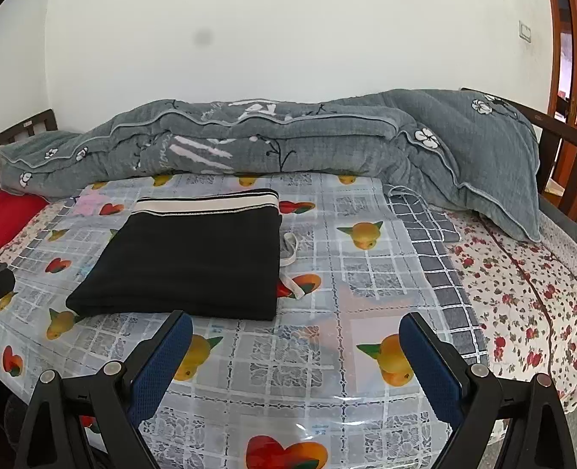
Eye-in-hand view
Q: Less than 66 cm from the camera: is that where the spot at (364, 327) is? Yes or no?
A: Yes
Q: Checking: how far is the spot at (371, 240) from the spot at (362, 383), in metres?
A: 0.255 m
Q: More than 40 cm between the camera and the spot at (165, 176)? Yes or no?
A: Yes
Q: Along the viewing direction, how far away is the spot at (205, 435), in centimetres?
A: 20.2 cm
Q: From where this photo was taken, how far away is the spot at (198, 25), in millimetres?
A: 670 mm
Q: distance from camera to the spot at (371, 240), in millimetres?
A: 437 mm
